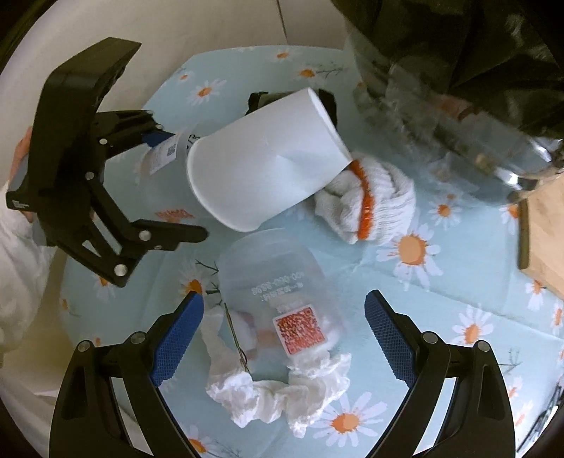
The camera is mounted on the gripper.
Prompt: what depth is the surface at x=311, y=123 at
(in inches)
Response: Roughly 3.8 in

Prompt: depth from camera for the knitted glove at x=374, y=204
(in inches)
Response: Roughly 4.6 in

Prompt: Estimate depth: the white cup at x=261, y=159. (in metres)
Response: Roughly 0.112 m

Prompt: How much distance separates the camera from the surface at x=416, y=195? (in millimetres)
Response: Roughly 162 mm

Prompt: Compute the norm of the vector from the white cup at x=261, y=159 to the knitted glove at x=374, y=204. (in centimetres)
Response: Roughly 6.9 cm

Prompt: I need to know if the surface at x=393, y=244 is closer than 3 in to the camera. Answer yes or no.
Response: No

